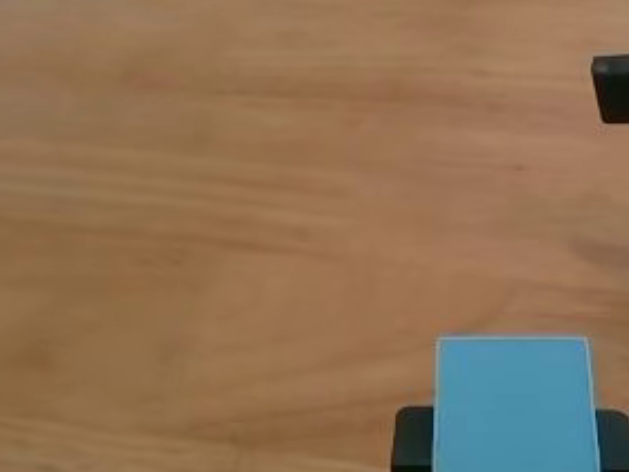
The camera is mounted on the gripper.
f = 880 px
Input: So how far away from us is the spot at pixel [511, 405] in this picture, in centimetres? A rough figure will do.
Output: I'd estimate 16 centimetres.
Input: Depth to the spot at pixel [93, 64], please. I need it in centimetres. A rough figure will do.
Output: Around 41 centimetres.
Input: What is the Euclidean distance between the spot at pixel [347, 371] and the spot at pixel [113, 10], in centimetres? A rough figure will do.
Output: Roughly 24 centimetres in a straight line.
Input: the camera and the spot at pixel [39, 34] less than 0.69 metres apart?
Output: Yes
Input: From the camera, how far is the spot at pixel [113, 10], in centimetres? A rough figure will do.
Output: Around 44 centimetres.
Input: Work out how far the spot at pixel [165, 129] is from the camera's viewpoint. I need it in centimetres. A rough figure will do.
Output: 38 centimetres.
